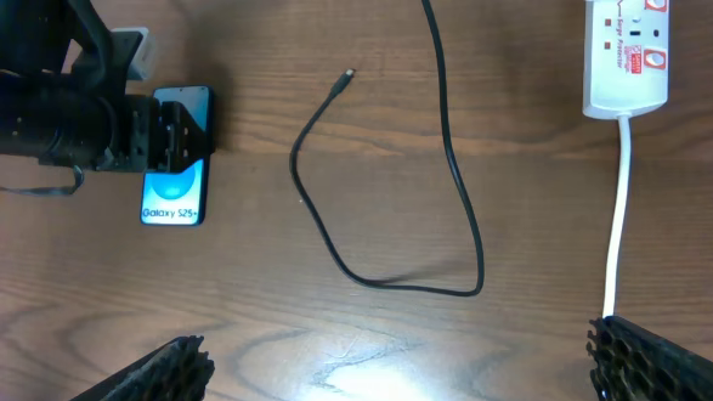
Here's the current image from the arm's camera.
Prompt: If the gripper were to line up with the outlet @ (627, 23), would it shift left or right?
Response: right

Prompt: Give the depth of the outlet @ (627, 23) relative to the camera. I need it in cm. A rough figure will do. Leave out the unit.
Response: 35

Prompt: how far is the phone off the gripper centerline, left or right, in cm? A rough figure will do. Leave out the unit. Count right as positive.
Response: -23

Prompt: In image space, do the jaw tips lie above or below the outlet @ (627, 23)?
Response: below

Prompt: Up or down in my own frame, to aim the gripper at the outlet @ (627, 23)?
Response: up

